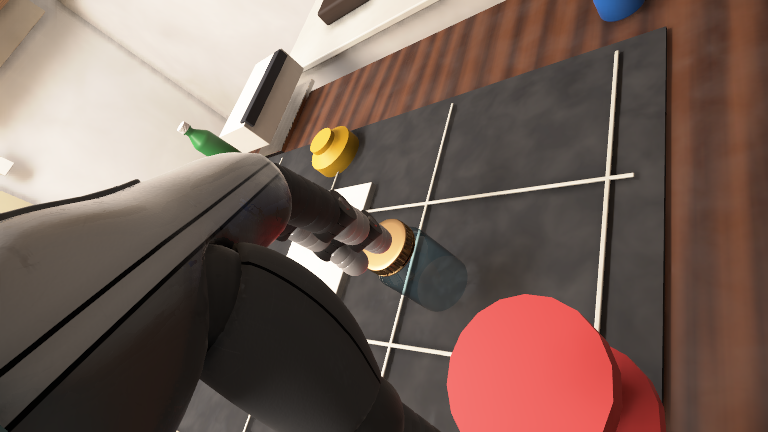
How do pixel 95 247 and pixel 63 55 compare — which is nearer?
pixel 95 247

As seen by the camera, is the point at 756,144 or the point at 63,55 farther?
the point at 63,55

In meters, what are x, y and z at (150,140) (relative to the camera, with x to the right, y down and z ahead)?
(-1.350, -0.437, 2.515)

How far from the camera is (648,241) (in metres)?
0.405

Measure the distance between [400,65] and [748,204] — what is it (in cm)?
65.4

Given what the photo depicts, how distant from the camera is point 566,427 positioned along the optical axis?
7.92 inches

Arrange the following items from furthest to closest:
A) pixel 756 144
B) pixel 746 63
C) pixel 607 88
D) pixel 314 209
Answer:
pixel 607 88 → pixel 746 63 → pixel 756 144 → pixel 314 209

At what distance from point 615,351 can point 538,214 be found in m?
0.235

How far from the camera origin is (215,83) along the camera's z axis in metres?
2.537

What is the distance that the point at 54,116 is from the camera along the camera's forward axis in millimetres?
2193

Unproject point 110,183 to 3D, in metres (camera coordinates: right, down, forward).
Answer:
(-1.476, -0.175, 2.347)

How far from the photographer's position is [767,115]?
395 mm

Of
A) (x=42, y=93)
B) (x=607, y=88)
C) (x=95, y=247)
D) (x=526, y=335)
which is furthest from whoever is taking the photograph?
(x=42, y=93)

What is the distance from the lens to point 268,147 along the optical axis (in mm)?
1104

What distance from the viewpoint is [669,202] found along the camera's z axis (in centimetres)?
41.5

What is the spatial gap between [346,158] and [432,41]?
0.943 ft

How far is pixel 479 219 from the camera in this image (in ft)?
1.804

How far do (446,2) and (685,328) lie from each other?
0.856 metres

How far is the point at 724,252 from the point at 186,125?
1107 millimetres

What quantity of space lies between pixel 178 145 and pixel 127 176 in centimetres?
35.0

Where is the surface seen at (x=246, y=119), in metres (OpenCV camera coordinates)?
(-0.308, -0.216, 0.975)

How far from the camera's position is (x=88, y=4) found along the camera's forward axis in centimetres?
220.9

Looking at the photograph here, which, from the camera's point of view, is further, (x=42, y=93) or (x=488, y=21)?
(x=42, y=93)
